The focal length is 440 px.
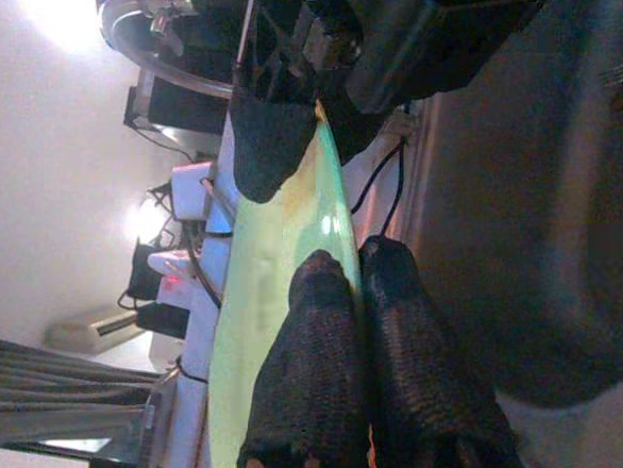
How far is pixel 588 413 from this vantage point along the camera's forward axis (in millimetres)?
158

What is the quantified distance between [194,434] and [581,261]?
0.481m

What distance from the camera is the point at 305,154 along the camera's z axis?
0.155m

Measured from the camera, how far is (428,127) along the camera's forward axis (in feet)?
1.569

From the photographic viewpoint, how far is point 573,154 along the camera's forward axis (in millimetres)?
451

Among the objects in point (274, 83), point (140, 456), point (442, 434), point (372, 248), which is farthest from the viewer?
point (140, 456)

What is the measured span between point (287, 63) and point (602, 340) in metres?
0.376

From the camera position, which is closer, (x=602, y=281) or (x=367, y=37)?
(x=367, y=37)

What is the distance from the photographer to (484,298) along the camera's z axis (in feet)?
1.383

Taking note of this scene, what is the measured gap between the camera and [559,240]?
1.454 feet

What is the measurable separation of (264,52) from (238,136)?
33 mm

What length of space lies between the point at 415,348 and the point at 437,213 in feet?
1.375

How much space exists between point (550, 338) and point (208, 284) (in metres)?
0.373

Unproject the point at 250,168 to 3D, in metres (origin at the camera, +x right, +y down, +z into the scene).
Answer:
(-0.024, -0.026, 0.172)

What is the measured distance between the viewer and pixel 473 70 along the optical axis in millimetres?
120

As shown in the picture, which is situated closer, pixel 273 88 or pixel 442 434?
pixel 442 434

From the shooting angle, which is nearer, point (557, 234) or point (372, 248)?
point (372, 248)

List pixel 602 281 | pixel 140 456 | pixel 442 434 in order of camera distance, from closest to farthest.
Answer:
pixel 442 434, pixel 602 281, pixel 140 456

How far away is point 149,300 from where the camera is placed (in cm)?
60.3

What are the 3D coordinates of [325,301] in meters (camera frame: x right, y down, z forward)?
(0.002, 0.012, 0.075)

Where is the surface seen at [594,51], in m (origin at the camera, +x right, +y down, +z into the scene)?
(0.298, -0.192, 0.449)

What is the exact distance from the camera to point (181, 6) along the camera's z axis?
314mm

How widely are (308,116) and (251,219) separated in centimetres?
9.7
